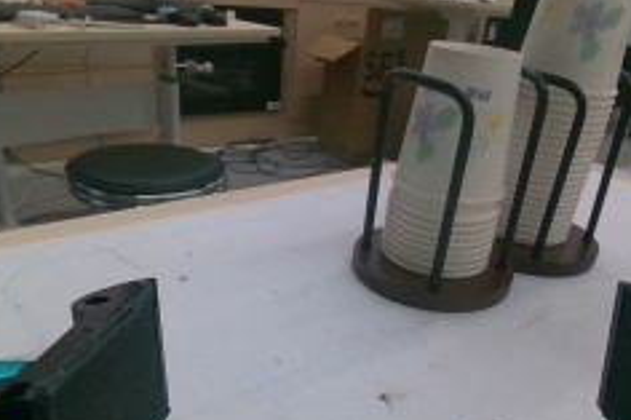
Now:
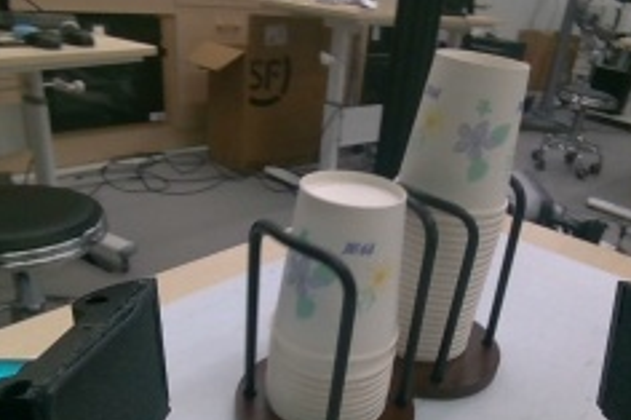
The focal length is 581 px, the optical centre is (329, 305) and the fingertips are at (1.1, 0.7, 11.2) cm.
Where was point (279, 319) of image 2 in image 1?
[400, 169]
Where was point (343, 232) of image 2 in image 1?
[465, 77]
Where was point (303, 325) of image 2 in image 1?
[421, 168]
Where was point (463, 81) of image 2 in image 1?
out of view
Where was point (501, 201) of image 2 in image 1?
[612, 86]
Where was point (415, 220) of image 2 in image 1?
[529, 84]
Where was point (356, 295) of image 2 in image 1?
[471, 137]
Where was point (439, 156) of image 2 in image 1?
[555, 39]
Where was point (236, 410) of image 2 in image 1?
[353, 258]
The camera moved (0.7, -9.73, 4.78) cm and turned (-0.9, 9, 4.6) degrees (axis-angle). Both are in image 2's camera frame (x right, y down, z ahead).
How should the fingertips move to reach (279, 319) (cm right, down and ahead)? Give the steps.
Same point in image 1: (400, 169)
Lens distortion: small
With the camera's turn undone = (400, 169) rotated by (0.9, -9, -4.6) degrees = (297, 158)
Disparity in y = 158 - 319 = -161 px
Pixels from centre = 158 - 305 = -147 px
Depth = (focal length · move down - pixels from centre · move ahead) / disparity = (581 · (-9.73) - (-147) · 4.78) / (-161) = (-5653.13 - (-702.66)) / (-161) = -4950.47 / (-161) = 30.7 cm
Right of the camera = (x - centre x) · depth / focal length = (279 - 329) · 30.7 / 581 = -2.6 cm
Down from the camera = (y - centre y) · depth / focal length = (319 - 305) · 30.7 / 581 = 0.7 cm
From the fingertips = (right, down, depth) - fingertips = (-2.6, 0.7, 30.7) - (1.1, 0.7, 11.2) = (-3.7, 0.0, 19.5) cm
Is that point where the fingertips would close? no
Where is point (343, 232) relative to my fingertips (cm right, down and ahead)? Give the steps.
Same point in image 1: (465, 77)
Lens distortion: small
With the camera's turn undone = (465, 77) rotated by (0.9, -9, -4.6) degrees = (353, 65)
Disparity in y = 65 - 232 = -167 px
Pixels from centre = 65 - 305 = -240 px
Depth = (focal length · move down - pixels from centre · move ahead) / disparity = (581 · (-9.73) - (-240) · 4.78) / (-167) = (-5653.13 - (-1147.2)) / (-167) = -4505.93 / (-167) = 27.0 cm
Right of the camera = (x - centre x) · depth / focal length = (343 - 329) · 27.0 / 581 = 0.7 cm
Down from the camera = (y - centre y) · depth / focal length = (232 - 305) · 27.0 / 581 = -3.4 cm
From the fingertips = (right, down, depth) - fingertips = (0.7, -3.4, 27.0) - (1.1, 0.7, 11.2) = (-0.4, -4.1, 15.8) cm
Is that point where the fingertips would close? no
